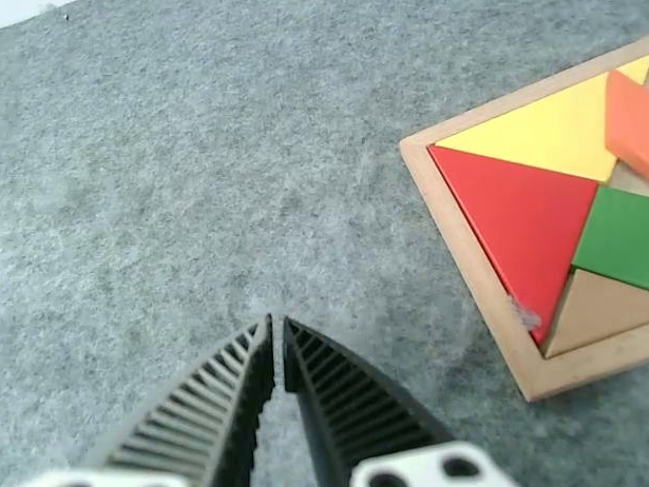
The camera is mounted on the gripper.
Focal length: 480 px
**Question:** Which one is less deep in the scene, pixel 82,171 or pixel 595,46?
**Answer:** Going with pixel 595,46.

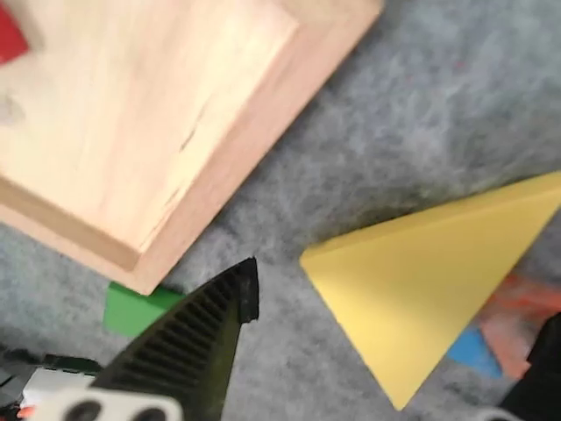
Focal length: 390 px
**Question:** Which one is less deep in the scene, pixel 273,318 or pixel 199,349?
**Answer:** Going with pixel 199,349.

